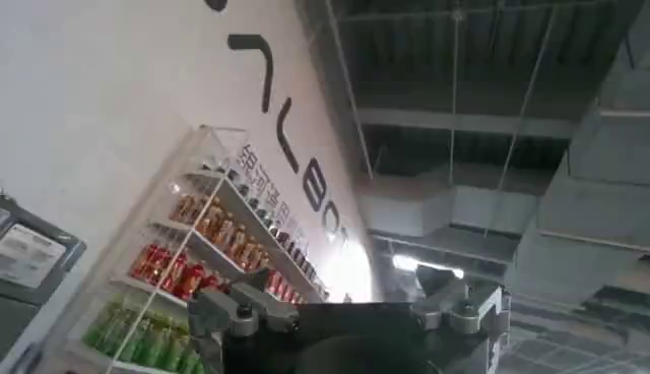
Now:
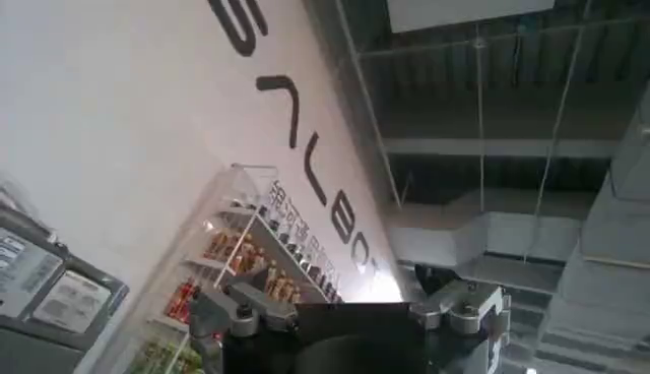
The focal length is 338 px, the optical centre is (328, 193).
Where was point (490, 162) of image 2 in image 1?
[459, 137]
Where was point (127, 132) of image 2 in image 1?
[85, 85]
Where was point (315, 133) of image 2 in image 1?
[289, 98]
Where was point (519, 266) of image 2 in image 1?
[480, 238]
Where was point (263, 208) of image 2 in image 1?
[232, 172]
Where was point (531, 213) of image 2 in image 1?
[495, 189]
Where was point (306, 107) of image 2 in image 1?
[280, 70]
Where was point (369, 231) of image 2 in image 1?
[340, 200]
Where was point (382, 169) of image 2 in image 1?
[355, 138]
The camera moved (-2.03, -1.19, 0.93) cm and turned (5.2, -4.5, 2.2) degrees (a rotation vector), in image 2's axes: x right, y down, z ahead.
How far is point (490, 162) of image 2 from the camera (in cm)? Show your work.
Match in image 1: (459, 137)
Lens distortion: small
Without the rotation = (459, 137) rotated by (-5.2, 4.5, -2.2) degrees = (487, 161)
Disparity in x = 487 - 490 = -3 px, too small to triangulate
Depth by eye ≈ 424.9 cm
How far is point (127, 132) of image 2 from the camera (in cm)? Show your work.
Match in image 1: (85, 85)
Lens distortion: small
Without the rotation = (85, 85) rotated by (-5.2, 4.5, -2.2) degrees = (125, 131)
Disparity in x = 125 - 127 = -2 px, too small to triangulate
Depth by eye ≈ 153.2 cm
